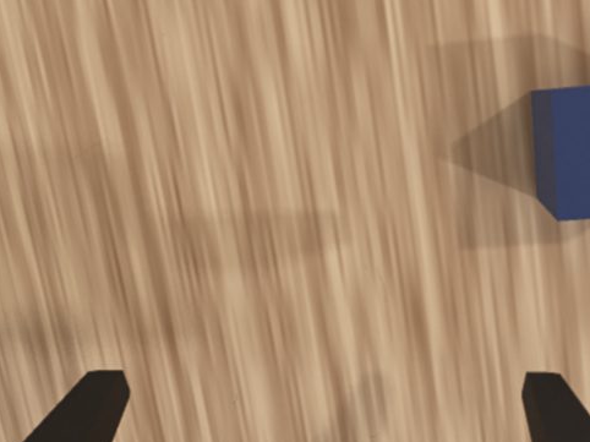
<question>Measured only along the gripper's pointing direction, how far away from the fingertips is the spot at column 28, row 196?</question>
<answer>The forward offset of the spot at column 28, row 196 from the gripper's fingertips along the approach axis is 3.0 in.</answer>
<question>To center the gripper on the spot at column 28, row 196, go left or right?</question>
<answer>To bring the tool in line with the spot at column 28, row 196, nudge it left.</answer>
